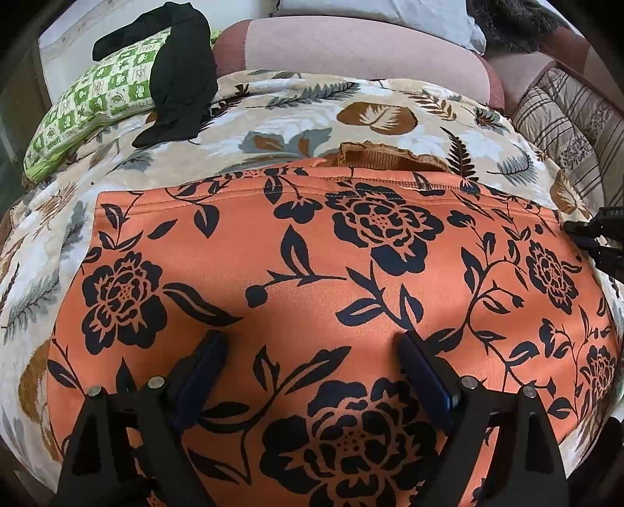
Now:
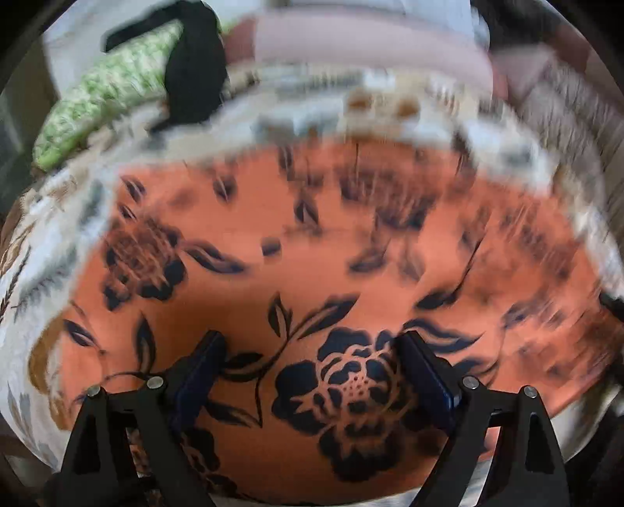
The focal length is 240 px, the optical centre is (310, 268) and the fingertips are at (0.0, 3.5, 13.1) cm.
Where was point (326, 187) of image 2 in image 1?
[316, 223]
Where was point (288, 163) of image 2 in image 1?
[275, 196]
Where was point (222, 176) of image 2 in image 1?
[205, 207]
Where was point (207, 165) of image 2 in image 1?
[189, 194]
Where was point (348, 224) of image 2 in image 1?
[340, 265]
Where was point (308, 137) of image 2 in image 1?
[298, 159]
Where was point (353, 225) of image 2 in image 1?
[347, 266]
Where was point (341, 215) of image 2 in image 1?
[332, 256]
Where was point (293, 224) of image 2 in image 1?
[280, 268]
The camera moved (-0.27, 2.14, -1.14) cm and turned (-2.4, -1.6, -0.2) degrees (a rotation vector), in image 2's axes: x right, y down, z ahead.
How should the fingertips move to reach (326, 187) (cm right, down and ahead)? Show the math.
In image 1: (316, 223)
Lens distortion: too large to triangulate
Depth by eye ≈ 15.4 cm
Right of the camera ≈ 1.0 cm
Down from the camera ≈ -5.5 cm
Offset = (right, down, depth) − fingertips = (1.0, -5.5, 15.4) − (0.0, 3.5, 13.1) = (1.0, -9.0, 2.3) cm
Between the fingers? no
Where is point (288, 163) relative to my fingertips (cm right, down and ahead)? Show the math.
In image 1: (275, 196)
Lens distortion: too large to triangulate
Depth by eye ≈ 16.7 cm
Right of the camera ≈ -1.7 cm
Down from the camera ≈ -7.8 cm
Offset = (right, down, depth) − fingertips = (-1.7, -7.8, 16.7) − (0.0, 3.5, 13.1) = (-1.7, -11.3, 3.6) cm
Between the fingers? no
